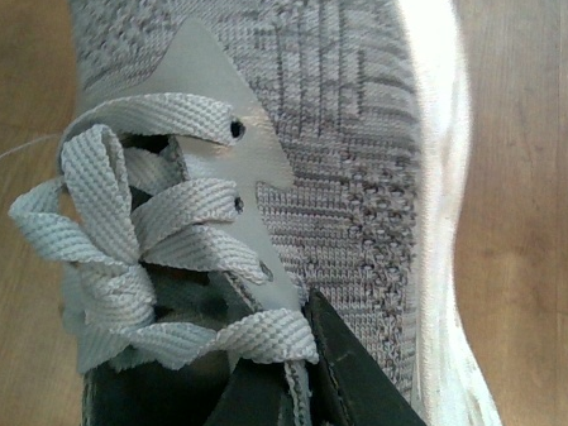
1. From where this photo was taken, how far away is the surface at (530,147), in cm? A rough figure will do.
I'd say 46 centimeters.
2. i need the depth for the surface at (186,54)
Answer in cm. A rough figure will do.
About 10 centimeters.
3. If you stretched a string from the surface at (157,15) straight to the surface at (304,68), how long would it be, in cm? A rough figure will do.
Somewhere around 3 centimeters.
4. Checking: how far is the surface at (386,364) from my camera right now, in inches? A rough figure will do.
The camera is 4 inches from the surface at (386,364).
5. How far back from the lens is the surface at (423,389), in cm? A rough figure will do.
I'd estimate 11 centimeters.
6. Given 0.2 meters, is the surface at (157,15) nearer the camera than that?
Yes.
